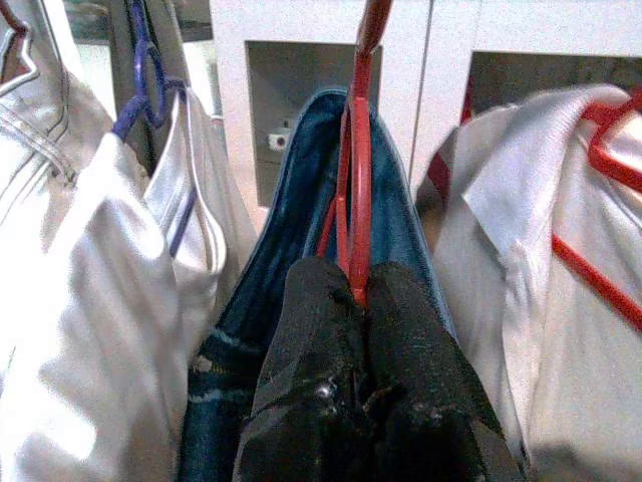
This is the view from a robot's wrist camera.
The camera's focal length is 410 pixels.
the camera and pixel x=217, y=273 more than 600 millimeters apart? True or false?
false
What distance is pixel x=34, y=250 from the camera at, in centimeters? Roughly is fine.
Pixel x=34, y=250 sits about 19 centimeters away.
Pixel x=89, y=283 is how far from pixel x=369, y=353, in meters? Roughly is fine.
Roughly 0.15 meters in a straight line.
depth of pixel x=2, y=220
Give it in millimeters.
It's about 198 millimeters away.
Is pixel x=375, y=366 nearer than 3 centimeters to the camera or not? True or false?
false
